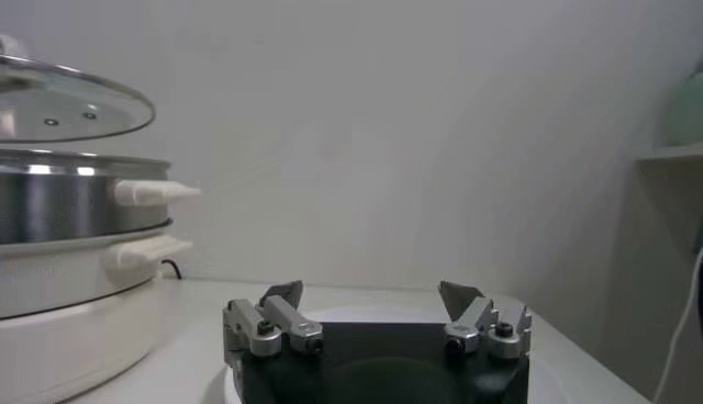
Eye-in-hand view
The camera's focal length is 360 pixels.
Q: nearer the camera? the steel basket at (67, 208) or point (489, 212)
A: the steel basket at (67, 208)
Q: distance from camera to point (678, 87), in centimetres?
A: 66.7cm
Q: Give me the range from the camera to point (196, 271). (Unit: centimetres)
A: 70.9cm
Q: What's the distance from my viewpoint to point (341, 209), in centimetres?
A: 69.1cm
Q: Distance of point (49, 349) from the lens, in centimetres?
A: 29.6cm
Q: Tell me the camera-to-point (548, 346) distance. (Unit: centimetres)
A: 47.8cm
